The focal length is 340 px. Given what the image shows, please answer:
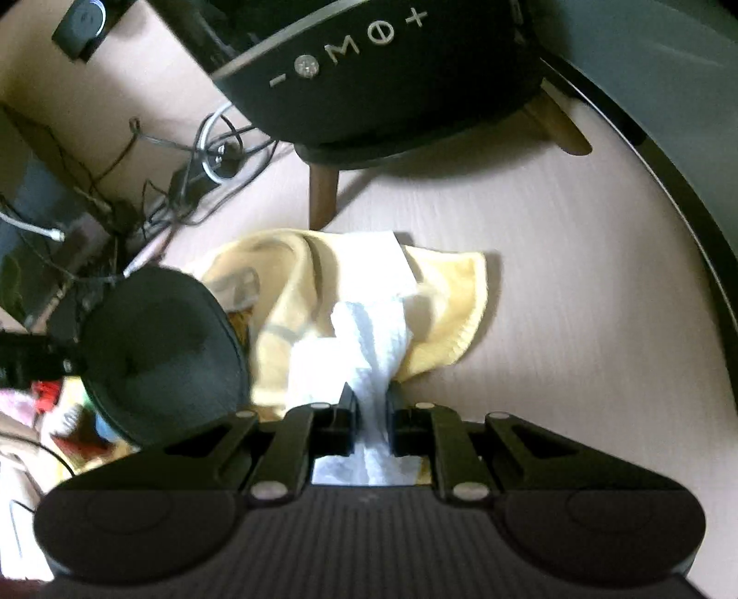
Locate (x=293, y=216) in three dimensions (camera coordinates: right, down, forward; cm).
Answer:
(-6.9, -8.6, 30.5)

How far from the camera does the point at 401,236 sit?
0.729 ft

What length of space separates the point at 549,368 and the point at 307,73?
17.7cm

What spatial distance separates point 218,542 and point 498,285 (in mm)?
170

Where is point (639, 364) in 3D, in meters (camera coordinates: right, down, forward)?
(0.128, 0.026, 0.124)

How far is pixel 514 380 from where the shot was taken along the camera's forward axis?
0.490 ft

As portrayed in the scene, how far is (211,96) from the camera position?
362 mm

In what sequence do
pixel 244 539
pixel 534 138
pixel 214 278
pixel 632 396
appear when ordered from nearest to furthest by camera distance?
1. pixel 244 539
2. pixel 632 396
3. pixel 534 138
4. pixel 214 278

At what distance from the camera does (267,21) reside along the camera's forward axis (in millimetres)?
109

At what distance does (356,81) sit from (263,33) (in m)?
0.051

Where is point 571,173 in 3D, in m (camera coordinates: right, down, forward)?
(0.135, -0.090, 0.187)

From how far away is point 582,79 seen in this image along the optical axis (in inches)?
6.99

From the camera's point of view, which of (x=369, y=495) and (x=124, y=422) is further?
(x=124, y=422)

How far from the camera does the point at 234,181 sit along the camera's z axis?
415mm

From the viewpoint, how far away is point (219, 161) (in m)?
0.400

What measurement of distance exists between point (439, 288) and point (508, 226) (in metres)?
0.058

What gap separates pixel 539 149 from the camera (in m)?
0.207

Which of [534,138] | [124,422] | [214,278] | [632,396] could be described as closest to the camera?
[632,396]

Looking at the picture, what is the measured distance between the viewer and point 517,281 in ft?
0.559

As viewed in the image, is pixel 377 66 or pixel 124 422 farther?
pixel 124 422

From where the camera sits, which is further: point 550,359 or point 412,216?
point 412,216

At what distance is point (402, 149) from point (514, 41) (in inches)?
3.64

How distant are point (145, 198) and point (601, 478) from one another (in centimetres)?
65.1
